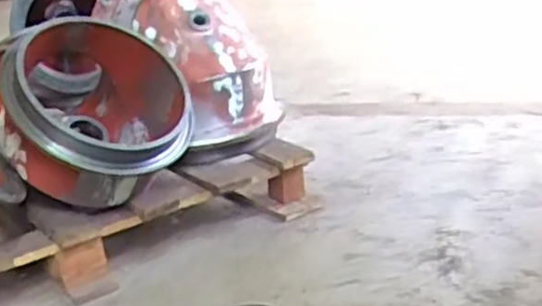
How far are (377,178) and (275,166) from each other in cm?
21.8

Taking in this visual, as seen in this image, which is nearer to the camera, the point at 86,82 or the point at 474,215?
the point at 474,215

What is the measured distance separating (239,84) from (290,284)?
1.275 ft

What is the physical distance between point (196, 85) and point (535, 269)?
652 millimetres

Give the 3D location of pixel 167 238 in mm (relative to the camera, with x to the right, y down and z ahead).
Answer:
(-202, 165, 1352)

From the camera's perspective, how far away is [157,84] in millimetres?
1326

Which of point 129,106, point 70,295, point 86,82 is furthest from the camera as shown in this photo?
point 86,82

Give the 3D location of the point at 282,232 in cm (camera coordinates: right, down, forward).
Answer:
(2.1, 14.6, 129.4)

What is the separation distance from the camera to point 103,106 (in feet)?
4.650

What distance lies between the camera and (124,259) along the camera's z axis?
127.4 cm

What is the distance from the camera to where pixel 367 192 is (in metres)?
1.356

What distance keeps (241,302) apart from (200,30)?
0.539m

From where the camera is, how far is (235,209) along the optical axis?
1.385 meters

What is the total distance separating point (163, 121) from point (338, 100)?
1.625 feet

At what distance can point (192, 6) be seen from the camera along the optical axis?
1.396 metres

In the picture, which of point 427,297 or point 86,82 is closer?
point 427,297

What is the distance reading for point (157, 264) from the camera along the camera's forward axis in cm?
121.1

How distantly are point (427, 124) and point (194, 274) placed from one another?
635 mm

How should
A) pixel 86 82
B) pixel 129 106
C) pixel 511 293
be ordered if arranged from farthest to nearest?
pixel 86 82, pixel 129 106, pixel 511 293

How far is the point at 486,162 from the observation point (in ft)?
4.569

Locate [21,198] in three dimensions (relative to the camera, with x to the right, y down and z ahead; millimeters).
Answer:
(-430, 77, 1192)

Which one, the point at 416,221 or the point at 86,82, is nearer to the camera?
the point at 416,221

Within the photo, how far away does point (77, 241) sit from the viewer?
1.170 m
